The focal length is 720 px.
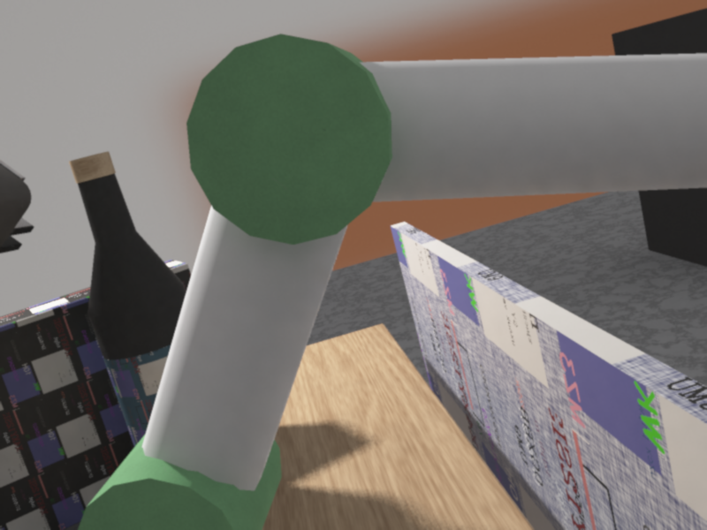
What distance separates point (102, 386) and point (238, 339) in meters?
0.452

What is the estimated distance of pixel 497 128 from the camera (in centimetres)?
21.9

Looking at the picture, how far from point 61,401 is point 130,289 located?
6.15 inches

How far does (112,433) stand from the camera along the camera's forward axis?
0.643 m

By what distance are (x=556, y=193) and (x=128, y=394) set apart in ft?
1.346

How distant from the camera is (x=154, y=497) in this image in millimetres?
238

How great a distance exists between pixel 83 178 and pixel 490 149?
0.397 meters

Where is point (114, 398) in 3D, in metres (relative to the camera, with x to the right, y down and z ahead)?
(-0.214, 0.120, 0.642)

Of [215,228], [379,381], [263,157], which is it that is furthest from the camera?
[379,381]

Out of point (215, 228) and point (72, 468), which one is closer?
point (215, 228)

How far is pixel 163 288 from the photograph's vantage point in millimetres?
547

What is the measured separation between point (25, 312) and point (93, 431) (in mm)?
121

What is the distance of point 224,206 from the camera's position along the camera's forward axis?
21.2cm

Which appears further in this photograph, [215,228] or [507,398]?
[507,398]

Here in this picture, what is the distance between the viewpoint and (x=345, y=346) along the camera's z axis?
91.4 cm

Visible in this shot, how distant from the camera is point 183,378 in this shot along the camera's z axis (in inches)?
9.49

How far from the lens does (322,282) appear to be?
0.240 m

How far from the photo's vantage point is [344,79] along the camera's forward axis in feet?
0.655

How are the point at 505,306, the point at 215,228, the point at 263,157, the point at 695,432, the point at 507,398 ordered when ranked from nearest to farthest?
the point at 263,157, the point at 215,228, the point at 695,432, the point at 505,306, the point at 507,398

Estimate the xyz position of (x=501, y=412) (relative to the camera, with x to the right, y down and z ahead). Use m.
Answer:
(0.133, 0.132, 0.646)

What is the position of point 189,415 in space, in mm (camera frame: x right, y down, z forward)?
(-55, 51, 241)

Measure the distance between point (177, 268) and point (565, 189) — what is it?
0.483 metres

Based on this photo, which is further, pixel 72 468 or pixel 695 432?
pixel 72 468
